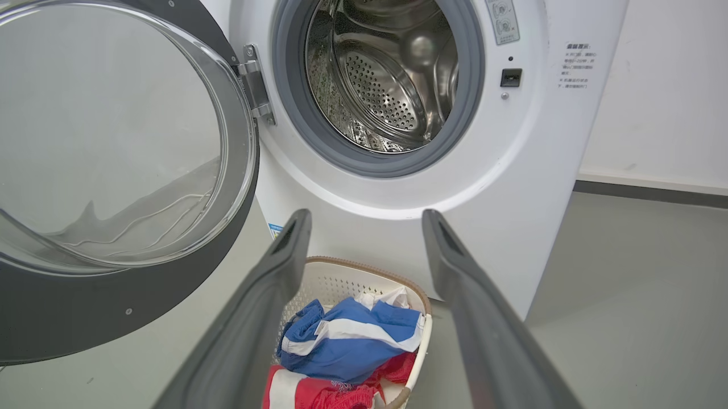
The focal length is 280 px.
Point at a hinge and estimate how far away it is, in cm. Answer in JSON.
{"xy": [255, 86], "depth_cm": 51.0}
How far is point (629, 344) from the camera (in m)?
0.51
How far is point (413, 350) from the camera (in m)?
0.45
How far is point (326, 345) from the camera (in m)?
0.48
